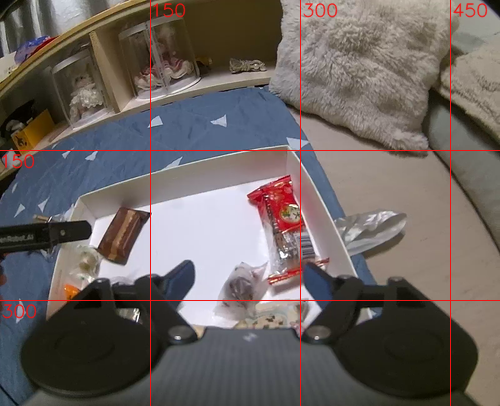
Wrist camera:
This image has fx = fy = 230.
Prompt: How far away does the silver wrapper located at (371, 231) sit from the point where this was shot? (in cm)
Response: It's about 25.2cm away.

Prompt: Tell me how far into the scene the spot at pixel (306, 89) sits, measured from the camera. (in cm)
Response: Close to 39.0cm.

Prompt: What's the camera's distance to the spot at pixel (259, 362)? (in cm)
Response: About 4.7cm.

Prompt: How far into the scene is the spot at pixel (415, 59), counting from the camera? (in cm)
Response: Roughly 25.1cm from the viewpoint.

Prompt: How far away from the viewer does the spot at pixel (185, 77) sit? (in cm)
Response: I'd say 53.5cm.

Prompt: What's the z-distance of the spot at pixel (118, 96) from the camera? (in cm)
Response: Roughly 49.0cm.

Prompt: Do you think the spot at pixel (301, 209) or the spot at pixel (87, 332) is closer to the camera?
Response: Should be the spot at pixel (87, 332).

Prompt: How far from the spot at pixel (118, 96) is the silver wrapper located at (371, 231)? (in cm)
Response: Best guess: 64.0cm.

